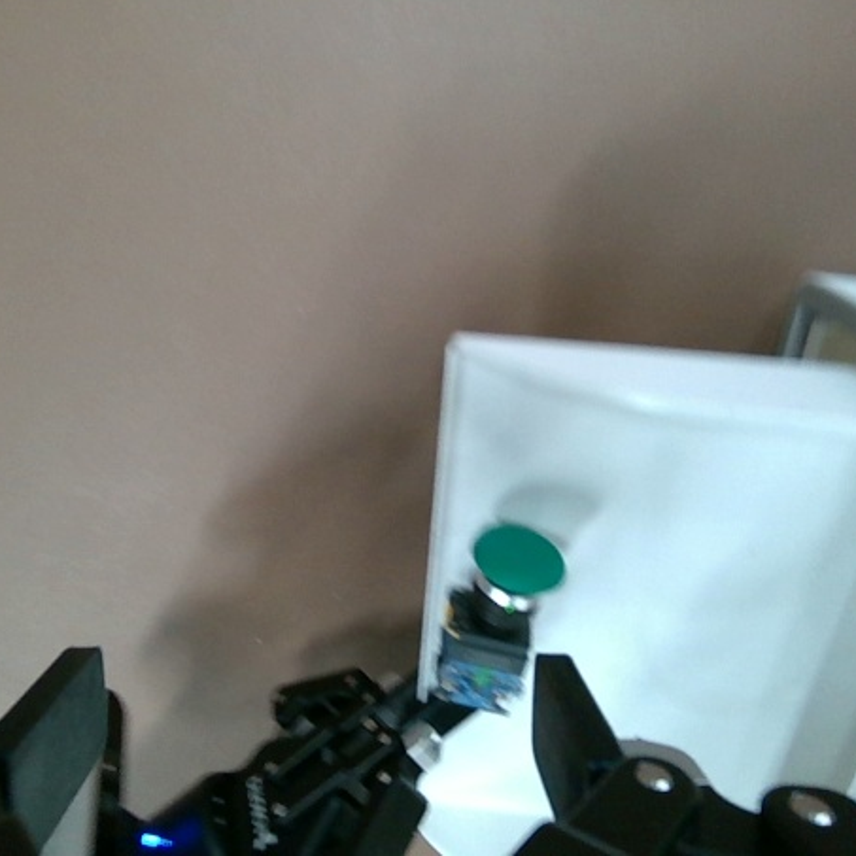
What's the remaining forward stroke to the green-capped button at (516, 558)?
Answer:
About 0.124 m
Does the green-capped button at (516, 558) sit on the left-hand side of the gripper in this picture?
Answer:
No
